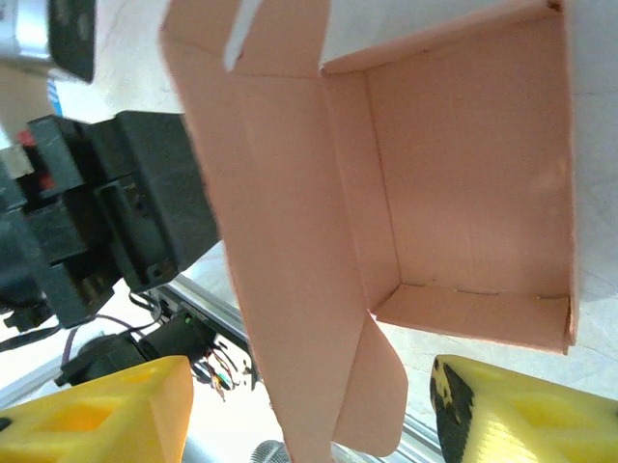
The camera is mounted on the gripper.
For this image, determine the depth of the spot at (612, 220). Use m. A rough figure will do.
That's 0.18m.
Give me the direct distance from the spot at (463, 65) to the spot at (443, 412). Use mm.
I'd say 171mm.
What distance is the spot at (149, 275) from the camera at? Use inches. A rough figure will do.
I'd say 6in.
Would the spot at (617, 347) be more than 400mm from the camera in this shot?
Nope.
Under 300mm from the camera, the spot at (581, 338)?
Yep.
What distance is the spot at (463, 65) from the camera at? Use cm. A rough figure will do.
Looks like 19cm.
